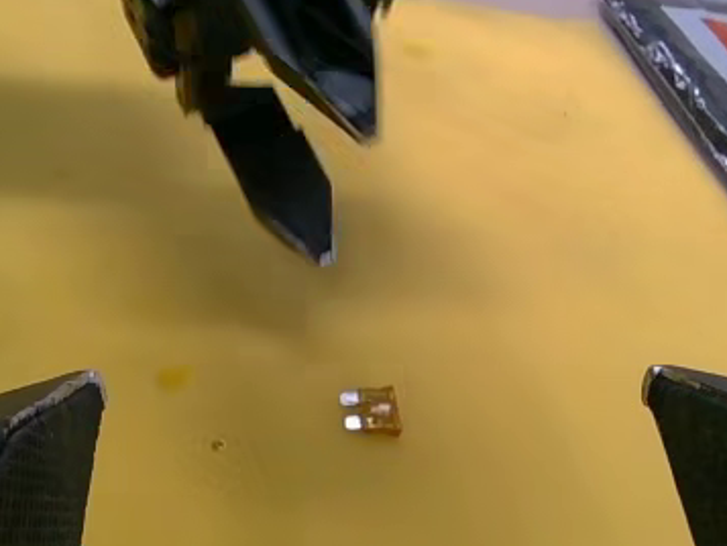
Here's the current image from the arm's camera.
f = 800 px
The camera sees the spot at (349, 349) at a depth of 28.1cm.
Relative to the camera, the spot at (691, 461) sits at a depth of 9.6cm.
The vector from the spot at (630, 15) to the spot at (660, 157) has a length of 20.4cm.
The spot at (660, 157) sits 46.6cm from the camera.
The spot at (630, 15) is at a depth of 62.3cm.
